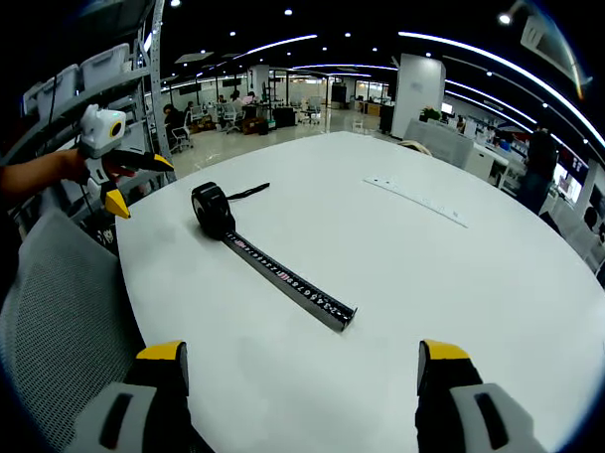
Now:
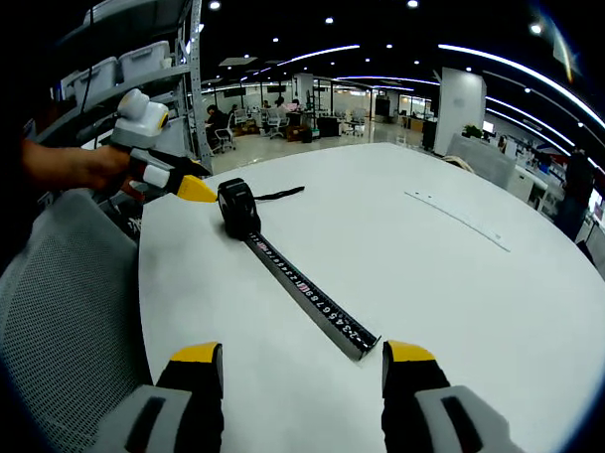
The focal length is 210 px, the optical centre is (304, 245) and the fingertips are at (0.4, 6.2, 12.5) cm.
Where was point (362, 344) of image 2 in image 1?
[343, 317]
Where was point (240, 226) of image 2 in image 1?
[217, 226]
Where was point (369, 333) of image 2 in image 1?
[346, 307]
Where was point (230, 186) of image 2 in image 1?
[205, 190]
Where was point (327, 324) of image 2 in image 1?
[310, 304]
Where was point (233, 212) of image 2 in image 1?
[209, 214]
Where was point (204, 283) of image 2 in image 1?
[188, 284]
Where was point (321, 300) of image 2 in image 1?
[301, 285]
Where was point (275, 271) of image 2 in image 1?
[256, 265]
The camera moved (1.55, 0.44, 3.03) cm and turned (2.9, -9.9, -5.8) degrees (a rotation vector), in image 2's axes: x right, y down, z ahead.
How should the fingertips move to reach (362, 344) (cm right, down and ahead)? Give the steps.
Match in image 1: (343, 317)
Lens distortion: too large to triangulate
Depth ≈ 17.1 cm
Right of the camera ≈ 5.3 cm
Down from the camera ≈ 9.0 cm
Offset = (right, down, depth) - fingertips = (5.3, 9.0, 17.1) - (0.4, 6.2, 12.5) = (4.9, 2.8, 4.6) cm
Between the fingers? no
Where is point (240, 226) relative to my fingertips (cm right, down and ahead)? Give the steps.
Match in image 1: (217, 226)
Lens distortion: too large to triangulate
Depth ≈ 31.3 cm
Right of the camera ≈ -9.9 cm
Down from the camera ≈ -3.0 cm
Offset = (right, down, depth) - fingertips = (-9.9, -3.0, 31.3) - (0.4, 6.2, 12.5) = (-10.3, -9.2, 18.8) cm
Between the fingers? no
